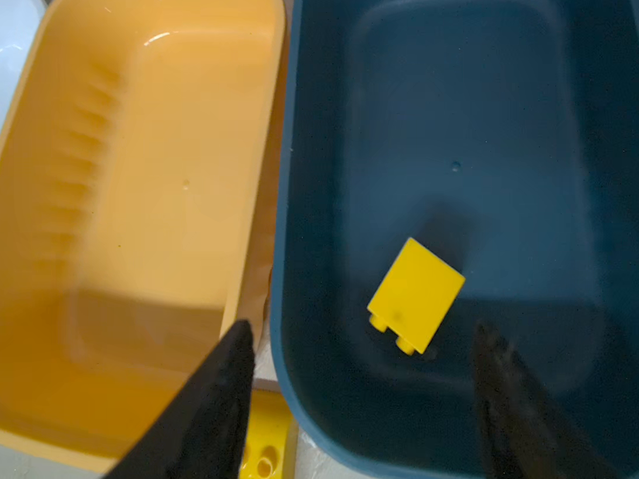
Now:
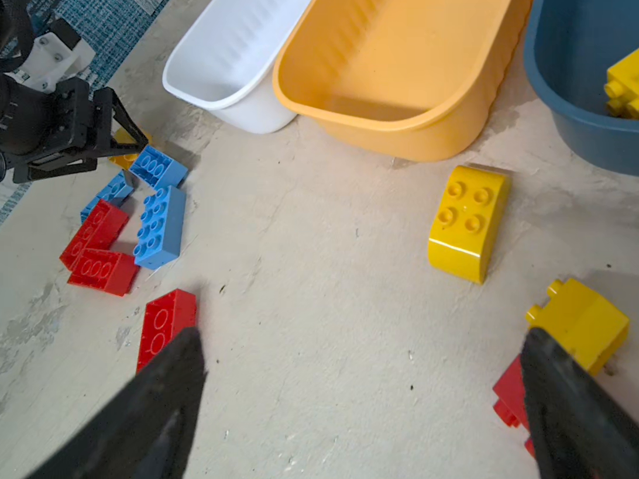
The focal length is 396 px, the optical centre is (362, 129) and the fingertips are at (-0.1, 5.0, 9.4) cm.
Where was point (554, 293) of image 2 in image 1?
out of view
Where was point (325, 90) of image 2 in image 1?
[52, 295]
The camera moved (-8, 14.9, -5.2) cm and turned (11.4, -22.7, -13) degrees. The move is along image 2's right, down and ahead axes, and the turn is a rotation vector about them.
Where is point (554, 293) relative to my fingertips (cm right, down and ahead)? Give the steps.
Same point in image 1: out of view, so can't triangulate
Depth ≈ 19.2 cm
Right of the camera ≈ 9.3 cm
Down from the camera ≈ 7.5 cm
From the fingertips = (right, down, depth) - fingertips = (9.3, 7.5, 19.2) - (-0.1, 5.0, 9.4) = (9.4, 2.5, 9.8) cm
Would closing now pinch that exact spot? no
